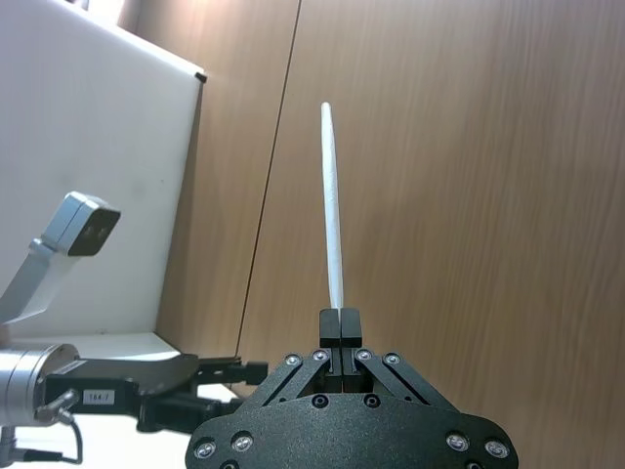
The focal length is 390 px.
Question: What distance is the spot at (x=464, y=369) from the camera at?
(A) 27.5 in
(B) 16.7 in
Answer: B

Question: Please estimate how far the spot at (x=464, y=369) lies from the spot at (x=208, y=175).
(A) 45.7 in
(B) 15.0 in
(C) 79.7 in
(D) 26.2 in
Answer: D

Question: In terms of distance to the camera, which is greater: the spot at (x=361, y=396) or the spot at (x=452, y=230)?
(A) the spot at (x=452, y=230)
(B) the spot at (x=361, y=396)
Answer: A

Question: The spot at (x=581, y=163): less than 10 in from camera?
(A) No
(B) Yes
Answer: A

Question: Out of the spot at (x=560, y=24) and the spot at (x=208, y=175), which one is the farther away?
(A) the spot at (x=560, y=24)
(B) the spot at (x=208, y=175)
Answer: B

